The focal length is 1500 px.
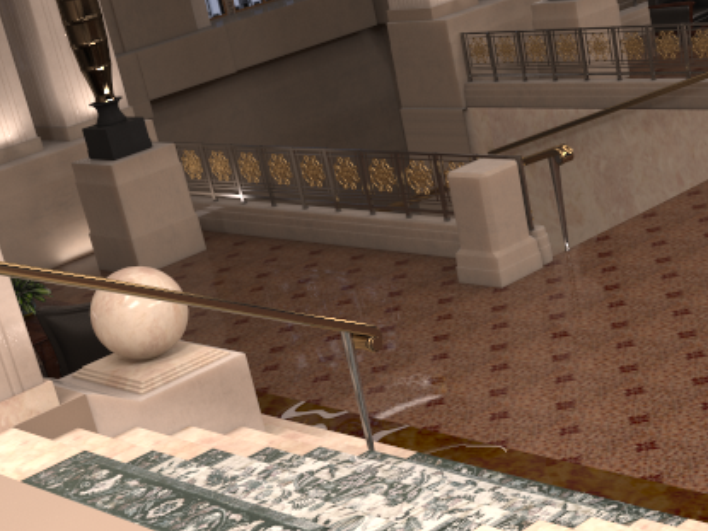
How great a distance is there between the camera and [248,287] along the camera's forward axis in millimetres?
12220

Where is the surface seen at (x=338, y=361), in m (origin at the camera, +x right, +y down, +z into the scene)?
(-0.10, 0.63, 10.07)

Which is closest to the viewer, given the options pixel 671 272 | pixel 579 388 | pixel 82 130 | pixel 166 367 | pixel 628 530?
pixel 628 530

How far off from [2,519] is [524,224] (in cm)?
572

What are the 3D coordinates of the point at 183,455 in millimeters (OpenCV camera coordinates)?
(-802, 884, 7076)

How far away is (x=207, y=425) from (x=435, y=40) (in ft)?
33.5

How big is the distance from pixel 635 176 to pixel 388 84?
11.0 metres

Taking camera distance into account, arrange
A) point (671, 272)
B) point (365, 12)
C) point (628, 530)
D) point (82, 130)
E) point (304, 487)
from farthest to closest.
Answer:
point (365, 12)
point (82, 130)
point (671, 272)
point (304, 487)
point (628, 530)

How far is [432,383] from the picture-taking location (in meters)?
9.30

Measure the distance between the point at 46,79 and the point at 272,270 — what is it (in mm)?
3381

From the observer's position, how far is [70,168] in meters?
14.3

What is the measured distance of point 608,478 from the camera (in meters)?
7.47

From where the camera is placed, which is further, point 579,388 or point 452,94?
point 452,94

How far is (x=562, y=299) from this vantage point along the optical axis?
406 inches

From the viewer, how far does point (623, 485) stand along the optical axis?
290 inches

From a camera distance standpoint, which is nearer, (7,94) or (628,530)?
(628,530)

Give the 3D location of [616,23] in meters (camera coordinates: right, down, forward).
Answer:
(2.88, -2.61, 16.98)

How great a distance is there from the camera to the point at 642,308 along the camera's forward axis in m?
9.81

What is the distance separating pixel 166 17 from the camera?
23079 mm

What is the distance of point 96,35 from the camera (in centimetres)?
1310

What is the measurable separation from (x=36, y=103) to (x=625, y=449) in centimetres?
866

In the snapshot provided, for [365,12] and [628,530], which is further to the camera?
[365,12]

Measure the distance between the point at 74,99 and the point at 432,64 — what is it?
4607 mm
